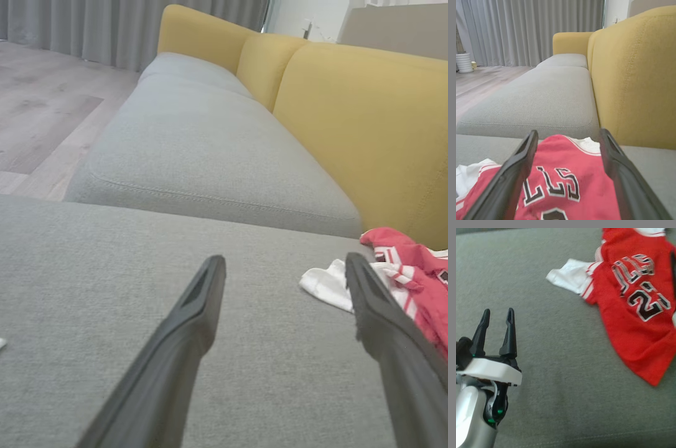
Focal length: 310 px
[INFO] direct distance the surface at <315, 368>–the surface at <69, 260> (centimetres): 21.4
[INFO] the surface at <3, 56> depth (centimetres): 255.0
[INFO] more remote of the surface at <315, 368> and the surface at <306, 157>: surface at <306, 157>
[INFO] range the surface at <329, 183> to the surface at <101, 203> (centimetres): 45.8
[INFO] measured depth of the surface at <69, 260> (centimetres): 27.3
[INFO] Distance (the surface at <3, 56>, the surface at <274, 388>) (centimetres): 318.4
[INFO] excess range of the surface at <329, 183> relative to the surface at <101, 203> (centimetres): 16.5
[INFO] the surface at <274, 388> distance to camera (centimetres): 19.2
